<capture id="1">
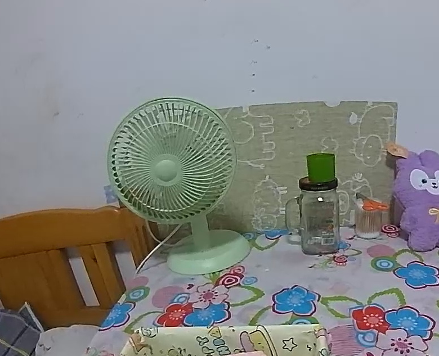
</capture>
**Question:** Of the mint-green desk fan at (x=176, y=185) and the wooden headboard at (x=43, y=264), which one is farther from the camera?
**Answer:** The wooden headboard, it's more distant.

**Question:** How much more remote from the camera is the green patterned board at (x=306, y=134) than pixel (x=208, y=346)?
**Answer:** 41.7 cm behind.

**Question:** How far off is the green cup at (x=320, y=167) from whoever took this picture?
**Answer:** 60.7 cm or so.

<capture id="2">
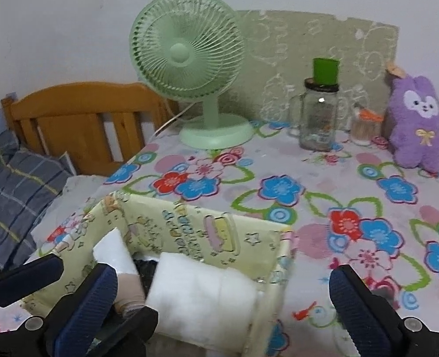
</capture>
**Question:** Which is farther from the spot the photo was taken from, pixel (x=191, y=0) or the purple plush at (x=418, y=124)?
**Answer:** Looks like the purple plush at (x=418, y=124).

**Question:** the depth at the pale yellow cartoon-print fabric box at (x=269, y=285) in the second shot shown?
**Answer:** 17.8 cm from the camera.

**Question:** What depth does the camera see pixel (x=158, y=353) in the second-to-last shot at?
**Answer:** Depth: 32.9 cm.

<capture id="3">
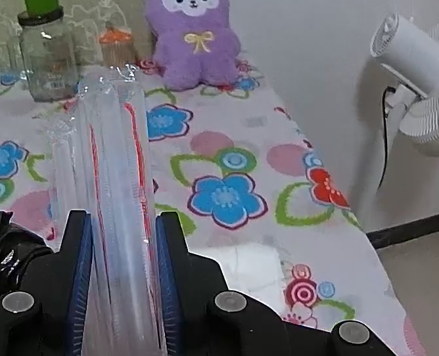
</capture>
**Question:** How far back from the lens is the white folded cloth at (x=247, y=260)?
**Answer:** It's 32.4 cm away.

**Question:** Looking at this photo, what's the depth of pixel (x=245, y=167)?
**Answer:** Depth: 46.8 cm.

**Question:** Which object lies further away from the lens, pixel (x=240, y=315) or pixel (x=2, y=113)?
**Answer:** I'd go with pixel (x=2, y=113).

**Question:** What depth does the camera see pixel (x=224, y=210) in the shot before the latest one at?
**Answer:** It's roughly 40.1 cm from the lens.

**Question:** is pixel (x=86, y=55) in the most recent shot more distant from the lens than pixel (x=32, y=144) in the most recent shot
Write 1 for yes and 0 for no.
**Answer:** 1

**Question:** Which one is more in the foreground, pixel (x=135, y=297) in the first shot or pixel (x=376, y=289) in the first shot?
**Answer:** Looks like pixel (x=376, y=289) in the first shot.

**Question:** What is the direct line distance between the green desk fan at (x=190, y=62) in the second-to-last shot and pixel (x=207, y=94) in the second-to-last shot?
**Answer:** ~8.0 cm

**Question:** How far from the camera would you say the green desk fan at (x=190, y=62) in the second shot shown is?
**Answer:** Close to 43.4 cm.

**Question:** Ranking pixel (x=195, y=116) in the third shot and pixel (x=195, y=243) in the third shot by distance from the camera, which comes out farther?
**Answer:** Pixel (x=195, y=116) in the third shot, by depth.

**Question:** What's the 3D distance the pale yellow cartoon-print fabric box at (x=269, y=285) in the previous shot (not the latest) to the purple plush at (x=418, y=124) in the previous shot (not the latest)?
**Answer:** I'd say 49.2 cm.

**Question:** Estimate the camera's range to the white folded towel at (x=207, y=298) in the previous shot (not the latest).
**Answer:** Somewhere near 19.3 cm.

